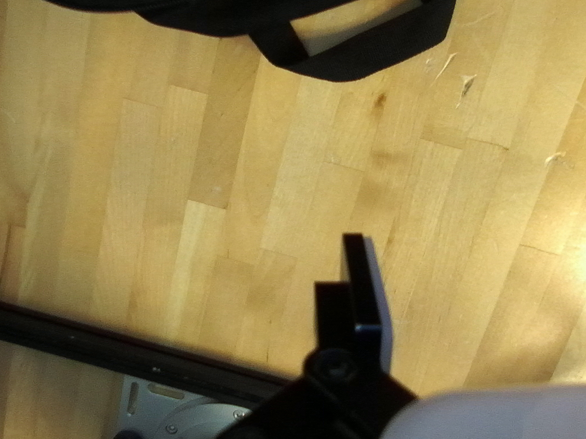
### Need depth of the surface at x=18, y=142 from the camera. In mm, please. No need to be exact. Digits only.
409

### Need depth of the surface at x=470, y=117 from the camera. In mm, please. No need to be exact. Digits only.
373

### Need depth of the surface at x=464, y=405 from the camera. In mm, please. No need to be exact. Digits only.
79

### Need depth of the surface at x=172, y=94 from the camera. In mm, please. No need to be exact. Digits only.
388

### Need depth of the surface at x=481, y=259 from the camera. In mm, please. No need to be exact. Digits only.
401

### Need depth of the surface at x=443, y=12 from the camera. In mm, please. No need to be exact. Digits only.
352

